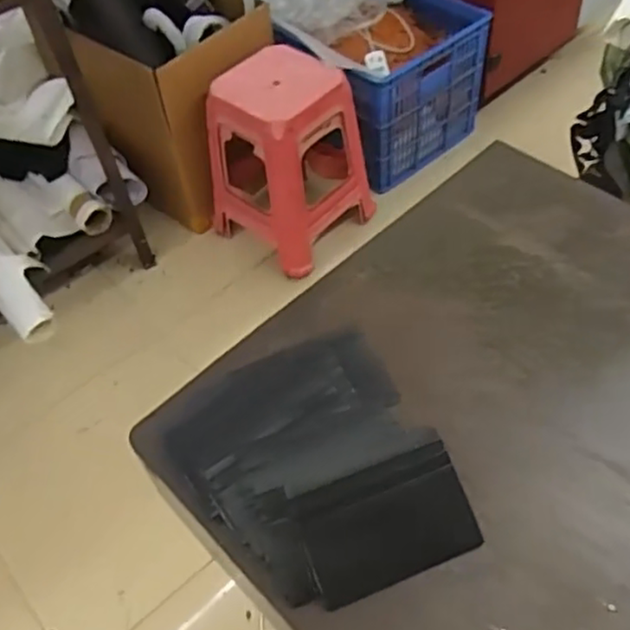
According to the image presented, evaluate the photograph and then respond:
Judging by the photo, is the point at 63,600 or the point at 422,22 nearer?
the point at 63,600

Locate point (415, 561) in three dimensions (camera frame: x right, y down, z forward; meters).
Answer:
(0.060, 0.146, 0.396)

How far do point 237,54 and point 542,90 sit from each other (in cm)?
108.7

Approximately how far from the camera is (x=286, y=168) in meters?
1.645

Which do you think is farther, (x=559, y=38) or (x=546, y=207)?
(x=559, y=38)

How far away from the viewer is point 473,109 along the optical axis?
2.091 meters

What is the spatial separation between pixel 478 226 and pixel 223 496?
0.297 meters

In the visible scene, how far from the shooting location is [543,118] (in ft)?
7.129

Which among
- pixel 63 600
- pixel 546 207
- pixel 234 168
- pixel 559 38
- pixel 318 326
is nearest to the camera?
pixel 318 326

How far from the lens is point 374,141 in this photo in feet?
6.078

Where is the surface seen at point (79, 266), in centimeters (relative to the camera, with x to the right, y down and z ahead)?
(-68.1, -14.1, 192.8)

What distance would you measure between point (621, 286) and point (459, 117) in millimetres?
1673

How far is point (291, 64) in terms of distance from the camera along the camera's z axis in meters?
1.700

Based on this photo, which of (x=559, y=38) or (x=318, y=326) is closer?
(x=318, y=326)

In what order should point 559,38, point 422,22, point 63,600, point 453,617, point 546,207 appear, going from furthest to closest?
point 559,38, point 422,22, point 63,600, point 546,207, point 453,617

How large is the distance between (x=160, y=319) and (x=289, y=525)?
5.466 feet

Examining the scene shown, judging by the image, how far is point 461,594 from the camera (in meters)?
0.385

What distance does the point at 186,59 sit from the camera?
1635mm

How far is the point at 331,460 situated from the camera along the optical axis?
1.340ft

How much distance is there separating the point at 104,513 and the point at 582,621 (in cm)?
131.1

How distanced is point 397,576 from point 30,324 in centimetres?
135.9

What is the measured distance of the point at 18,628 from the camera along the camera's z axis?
1.548m

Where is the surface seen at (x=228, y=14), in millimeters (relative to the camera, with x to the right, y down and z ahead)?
(-222, -775, 1719)
